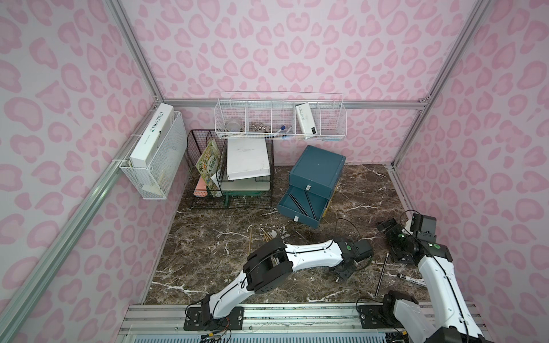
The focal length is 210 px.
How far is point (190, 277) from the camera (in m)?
0.847
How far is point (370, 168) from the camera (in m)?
1.224
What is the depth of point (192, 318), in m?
0.744
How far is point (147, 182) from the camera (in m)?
0.743
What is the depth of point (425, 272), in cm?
53.2
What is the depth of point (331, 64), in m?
0.870
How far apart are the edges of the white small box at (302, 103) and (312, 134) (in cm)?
13.8
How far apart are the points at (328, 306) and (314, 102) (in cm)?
82.7
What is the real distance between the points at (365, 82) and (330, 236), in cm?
68.9
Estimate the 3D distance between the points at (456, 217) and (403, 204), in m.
0.242
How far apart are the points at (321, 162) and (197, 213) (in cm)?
63.7
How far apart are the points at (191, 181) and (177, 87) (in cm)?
47.2
